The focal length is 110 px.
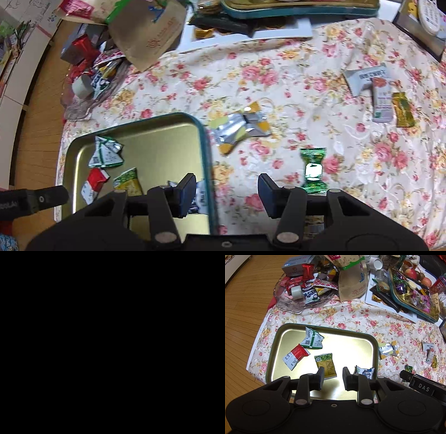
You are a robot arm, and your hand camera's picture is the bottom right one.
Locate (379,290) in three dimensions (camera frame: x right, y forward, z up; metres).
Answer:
(0.164, 0.354, 0.201)

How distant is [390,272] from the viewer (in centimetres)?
33.9

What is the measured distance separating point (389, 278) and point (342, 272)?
211 millimetres

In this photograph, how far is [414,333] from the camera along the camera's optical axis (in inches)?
13.79

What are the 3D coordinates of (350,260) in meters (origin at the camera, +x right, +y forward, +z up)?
(0.045, 0.257, 0.250)

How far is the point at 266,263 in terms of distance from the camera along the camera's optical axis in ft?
2.90

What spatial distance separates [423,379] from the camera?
0.400ft

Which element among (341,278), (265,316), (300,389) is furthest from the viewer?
(265,316)

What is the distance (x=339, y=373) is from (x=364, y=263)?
38.4 centimetres

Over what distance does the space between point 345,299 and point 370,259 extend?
221 mm

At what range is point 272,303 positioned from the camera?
1.177 ft

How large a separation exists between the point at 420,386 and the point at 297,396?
0.17 meters

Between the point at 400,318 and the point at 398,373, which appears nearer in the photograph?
the point at 398,373

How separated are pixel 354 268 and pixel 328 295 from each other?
5.00 inches

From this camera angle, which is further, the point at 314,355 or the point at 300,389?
the point at 314,355

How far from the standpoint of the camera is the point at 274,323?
0.33 metres

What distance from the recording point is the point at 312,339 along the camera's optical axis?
29.6 cm

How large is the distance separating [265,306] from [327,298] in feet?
2.15

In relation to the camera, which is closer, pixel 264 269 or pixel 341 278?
pixel 341 278

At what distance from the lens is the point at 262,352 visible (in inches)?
11.93

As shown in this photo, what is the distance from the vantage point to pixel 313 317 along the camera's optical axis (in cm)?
34.2

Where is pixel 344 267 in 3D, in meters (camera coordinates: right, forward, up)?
(0.025, 0.259, 0.218)

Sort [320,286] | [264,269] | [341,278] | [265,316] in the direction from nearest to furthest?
1. [341,278]
2. [320,286]
3. [265,316]
4. [264,269]
